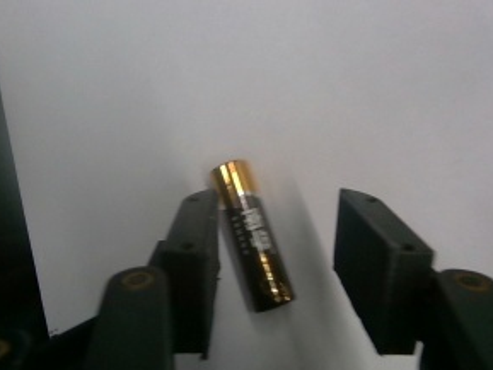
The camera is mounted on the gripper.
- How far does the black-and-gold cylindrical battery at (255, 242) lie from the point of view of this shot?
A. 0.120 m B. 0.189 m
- A
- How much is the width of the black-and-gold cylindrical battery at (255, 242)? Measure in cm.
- 1.3 cm
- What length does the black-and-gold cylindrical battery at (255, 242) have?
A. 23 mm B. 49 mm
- B
